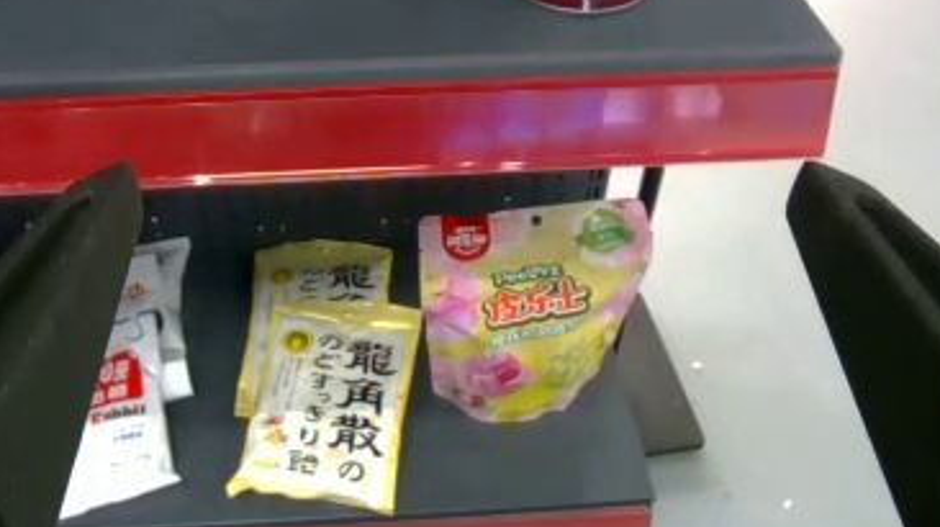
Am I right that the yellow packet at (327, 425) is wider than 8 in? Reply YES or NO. NO
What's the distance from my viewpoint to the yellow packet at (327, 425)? Maybe 0.709 m.
